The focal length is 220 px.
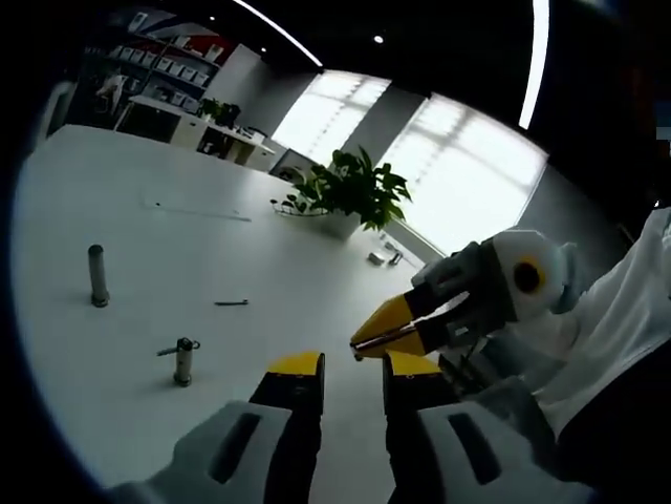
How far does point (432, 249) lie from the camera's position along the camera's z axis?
7.673 ft

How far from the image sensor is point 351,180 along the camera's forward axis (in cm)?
80.5

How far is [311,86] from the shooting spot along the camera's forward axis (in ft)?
10.774

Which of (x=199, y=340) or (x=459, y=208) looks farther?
(x=459, y=208)

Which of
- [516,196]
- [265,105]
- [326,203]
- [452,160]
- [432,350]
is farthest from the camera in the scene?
[265,105]

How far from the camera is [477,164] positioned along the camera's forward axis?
2.109 meters

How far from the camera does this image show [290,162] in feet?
6.333

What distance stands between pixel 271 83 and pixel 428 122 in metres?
3.950

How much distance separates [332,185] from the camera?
79.2cm

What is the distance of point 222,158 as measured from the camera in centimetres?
282.9

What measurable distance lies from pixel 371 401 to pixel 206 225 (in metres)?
0.434

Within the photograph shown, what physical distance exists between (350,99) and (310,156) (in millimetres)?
1179

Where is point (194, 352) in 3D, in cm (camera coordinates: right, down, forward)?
(-16.2, 10.0, 17.3)

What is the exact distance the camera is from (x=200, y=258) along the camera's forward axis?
0.965ft

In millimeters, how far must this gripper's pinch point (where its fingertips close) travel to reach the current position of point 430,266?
95

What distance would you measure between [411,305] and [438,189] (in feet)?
8.241

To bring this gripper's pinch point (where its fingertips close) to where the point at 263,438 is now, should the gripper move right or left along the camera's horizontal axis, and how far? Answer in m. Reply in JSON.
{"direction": "left", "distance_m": 0.030}

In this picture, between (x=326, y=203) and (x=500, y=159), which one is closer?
(x=326, y=203)

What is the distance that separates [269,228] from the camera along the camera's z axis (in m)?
0.564

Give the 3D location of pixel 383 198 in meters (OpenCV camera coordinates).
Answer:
(0.126, -0.220, 0.824)

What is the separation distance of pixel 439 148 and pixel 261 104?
13.157ft

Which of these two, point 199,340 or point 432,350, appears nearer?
point 432,350

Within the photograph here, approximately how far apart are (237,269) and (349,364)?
239 millimetres

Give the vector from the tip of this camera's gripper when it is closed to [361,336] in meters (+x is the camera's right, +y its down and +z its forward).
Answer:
(0.004, -0.003, 0.031)

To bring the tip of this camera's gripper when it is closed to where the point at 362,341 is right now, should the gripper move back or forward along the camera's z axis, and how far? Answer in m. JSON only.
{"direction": "forward", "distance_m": 0.032}

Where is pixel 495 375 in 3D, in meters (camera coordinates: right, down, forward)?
(1.229, 1.005, 1.381)

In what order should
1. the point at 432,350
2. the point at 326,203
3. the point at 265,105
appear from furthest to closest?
1. the point at 265,105
2. the point at 326,203
3. the point at 432,350
